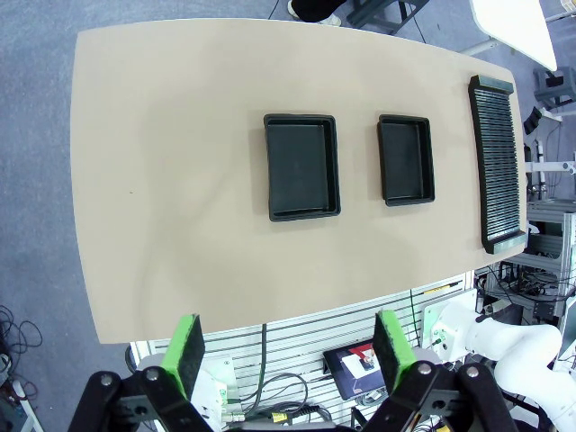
Find the true width of the black tray at pixel (301,141). A rough figure will do.
=> 13 cm.
Longest visible extent of the black tray at pixel (301,141)? A rough figure will do.
=> 19 cm.
The black tray at pixel (301,141) is how far from the camera? A rough figure will do.
=> 60 cm.
